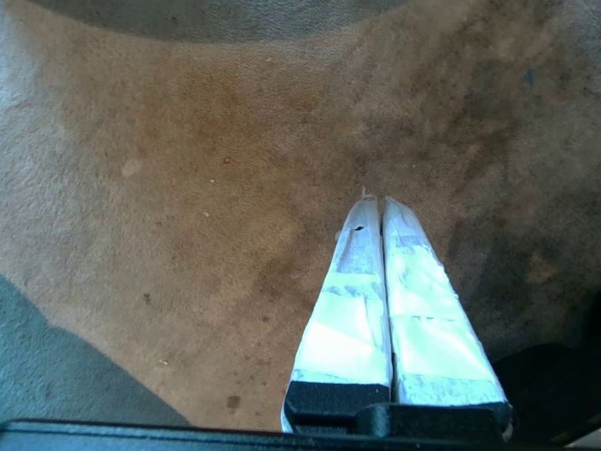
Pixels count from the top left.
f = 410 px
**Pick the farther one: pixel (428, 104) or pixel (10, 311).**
pixel (10, 311)

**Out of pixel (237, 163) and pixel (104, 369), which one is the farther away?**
pixel (104, 369)

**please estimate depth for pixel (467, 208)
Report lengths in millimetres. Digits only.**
489

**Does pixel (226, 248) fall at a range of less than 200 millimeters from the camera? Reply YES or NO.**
NO

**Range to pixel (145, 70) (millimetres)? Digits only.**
509

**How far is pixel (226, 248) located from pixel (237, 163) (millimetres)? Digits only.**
110

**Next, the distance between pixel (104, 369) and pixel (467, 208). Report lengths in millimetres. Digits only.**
546

